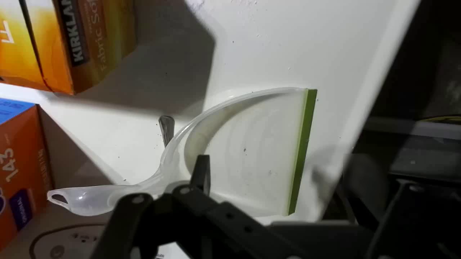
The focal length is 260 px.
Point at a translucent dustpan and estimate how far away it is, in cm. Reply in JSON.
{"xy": [250, 131], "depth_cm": 35.3}
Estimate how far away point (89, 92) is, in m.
0.34
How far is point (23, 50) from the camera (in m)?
0.18
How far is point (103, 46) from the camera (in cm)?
22.8
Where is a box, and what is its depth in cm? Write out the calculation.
Position in the image: (24, 169)
Edges: (25, 102), (25, 225)
Apparent size = 225 - 102 = 123 px
Actual size ≈ 17.7 cm
Distance from the camera = focal length × actual size / apparent size = 260 × 17.7 / 123 = 37.4 cm
